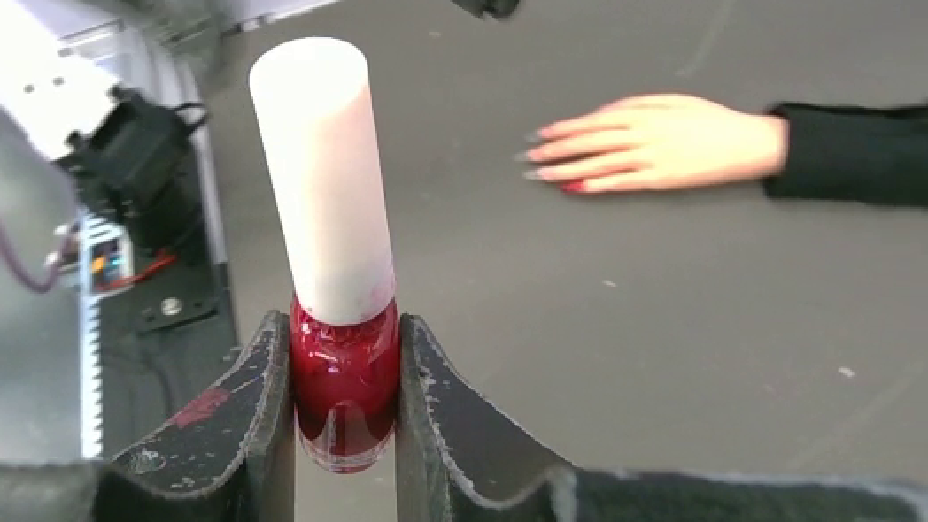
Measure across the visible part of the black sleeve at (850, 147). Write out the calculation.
True size ≈ 6.9 cm
Edge pixels: (850, 107), (850, 200)
Apparent size = 200 - 107 = 93 px
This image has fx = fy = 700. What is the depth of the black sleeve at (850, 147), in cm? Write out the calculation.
Distance from the camera = focal length · true size / apparent size = 700 · 6.9 / 93 = 51.9 cm
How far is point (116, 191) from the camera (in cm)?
50.6
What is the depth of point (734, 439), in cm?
45.0
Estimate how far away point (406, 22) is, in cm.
71.0
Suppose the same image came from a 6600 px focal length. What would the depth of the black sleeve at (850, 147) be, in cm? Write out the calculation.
Distance from the camera = focal length · true size / apparent size = 6600 · 6.9 / 93 = 489.7 cm
